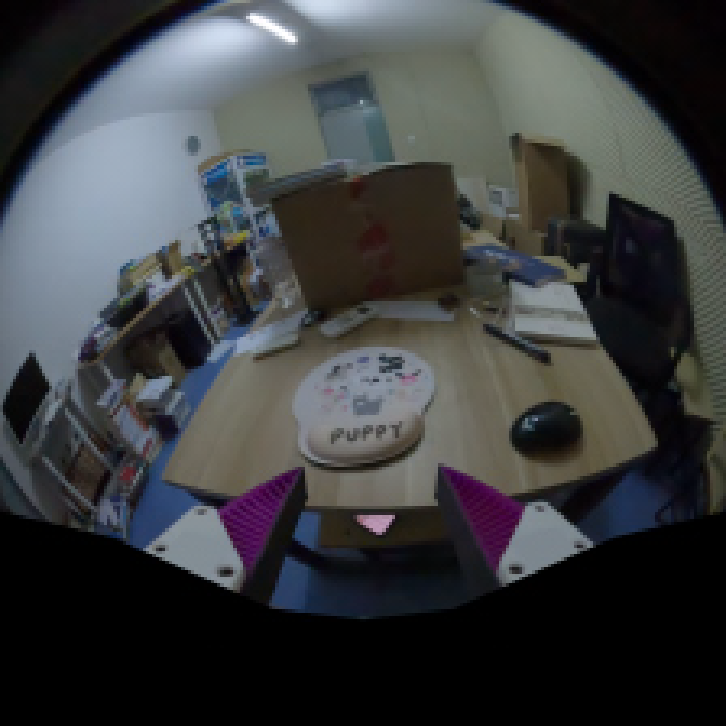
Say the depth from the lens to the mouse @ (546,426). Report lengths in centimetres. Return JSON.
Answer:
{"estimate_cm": 27.9}
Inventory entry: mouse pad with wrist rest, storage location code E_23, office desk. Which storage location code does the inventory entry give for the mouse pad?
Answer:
E_23
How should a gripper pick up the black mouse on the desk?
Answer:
Gently, by its sides
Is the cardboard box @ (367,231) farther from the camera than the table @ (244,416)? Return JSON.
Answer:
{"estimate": true}
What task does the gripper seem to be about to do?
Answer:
It is probably about to move the black mouse onto the mouse pad.
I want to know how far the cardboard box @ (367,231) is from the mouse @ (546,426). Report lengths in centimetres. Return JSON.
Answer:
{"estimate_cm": 53.4}
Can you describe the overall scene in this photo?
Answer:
A gripper with two fingers faces a wooden desk in a cluttered office. On the desk are a printed mouse pad, a computer mouse, a pen, papers and a large cardboard box. Shelves, more tables and monitors are visible around the room.
